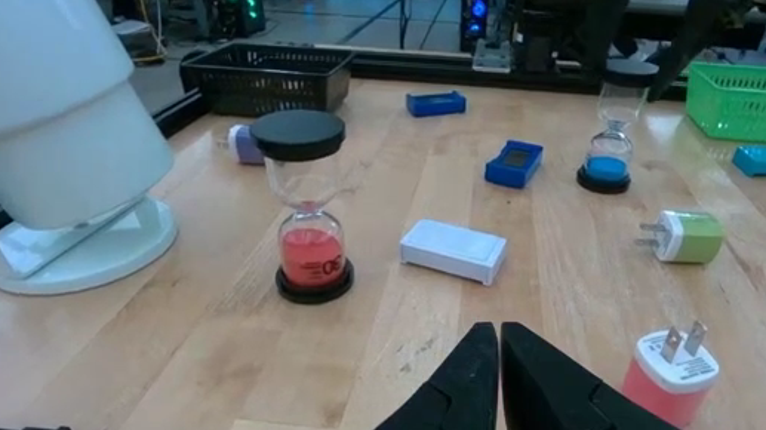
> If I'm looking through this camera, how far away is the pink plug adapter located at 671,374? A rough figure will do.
196 mm
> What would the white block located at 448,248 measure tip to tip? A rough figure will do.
63 mm
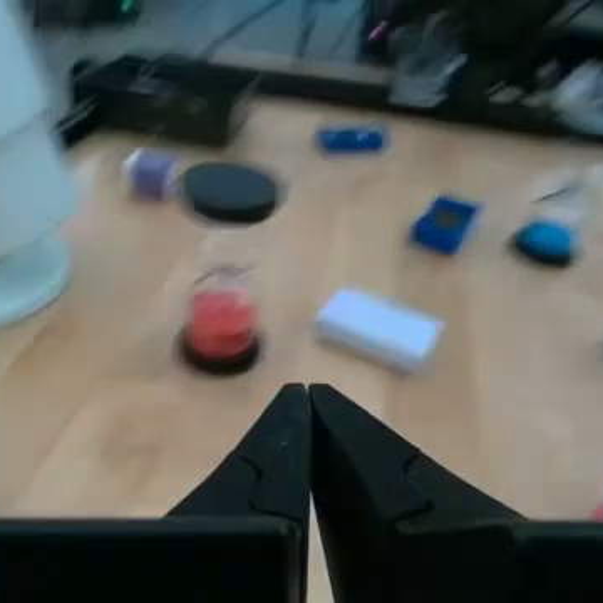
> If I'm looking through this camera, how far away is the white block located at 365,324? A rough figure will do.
293 mm
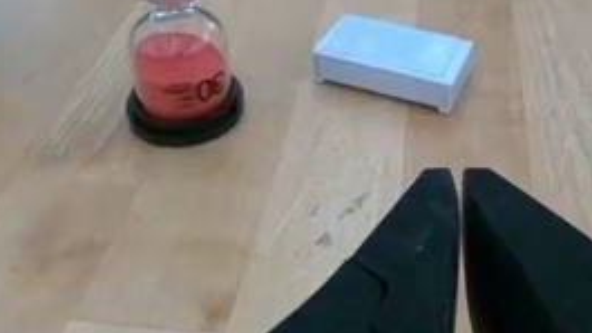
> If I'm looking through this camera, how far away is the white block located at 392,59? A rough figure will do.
296 mm
